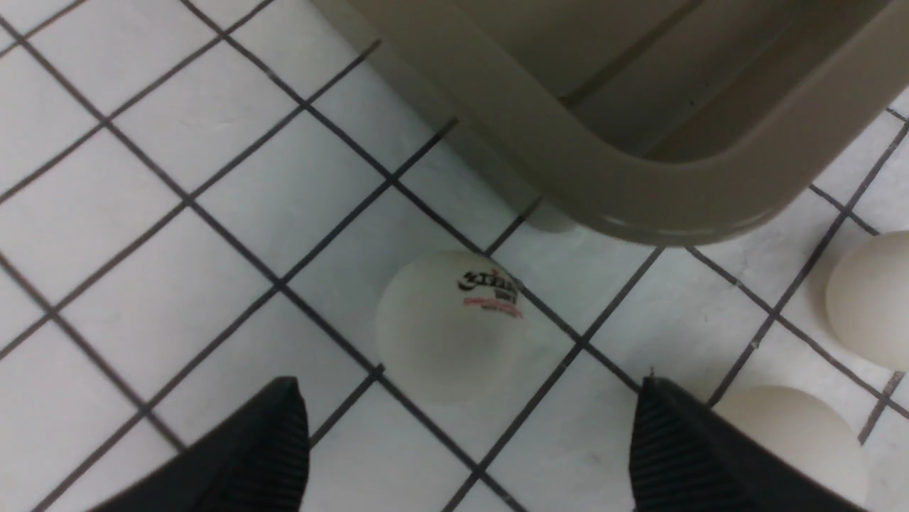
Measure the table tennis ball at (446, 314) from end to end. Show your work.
Actual size ≈ 3.9 cm
Edge pixels: (434, 254), (465, 399)
Size in pixels = √((465 - 434)² + (399 - 254)²) = 148 px
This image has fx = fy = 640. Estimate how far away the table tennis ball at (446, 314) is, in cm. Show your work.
Depth = focal length · actual size / size in pixels = 640 · 3.9 / 148 = 16.9 cm
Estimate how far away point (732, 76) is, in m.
0.240
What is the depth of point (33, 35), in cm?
22.2
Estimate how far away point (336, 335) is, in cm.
19.4
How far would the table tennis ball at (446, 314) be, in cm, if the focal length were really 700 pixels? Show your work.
Depth = focal length · actual size / size in pixels = 700 · 3.9 / 148 = 18.4 cm
